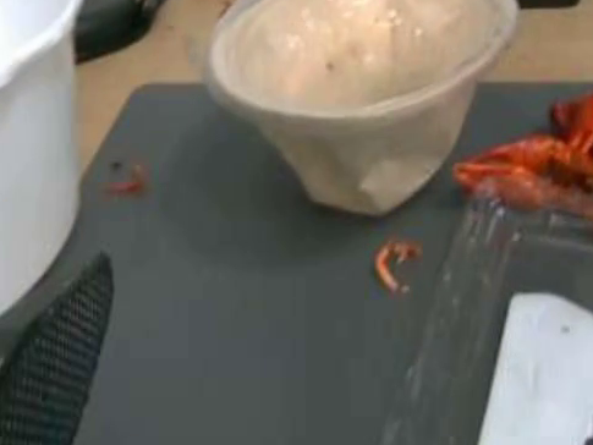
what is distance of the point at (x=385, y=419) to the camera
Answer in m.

~0.225 metres

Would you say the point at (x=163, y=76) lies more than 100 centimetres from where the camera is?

no

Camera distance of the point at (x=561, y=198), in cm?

~29.7 centimetres

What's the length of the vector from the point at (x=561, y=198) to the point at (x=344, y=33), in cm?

~15.4 centimetres

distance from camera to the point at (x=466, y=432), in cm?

~21.8 centimetres

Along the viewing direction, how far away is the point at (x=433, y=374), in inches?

~9.2 inches

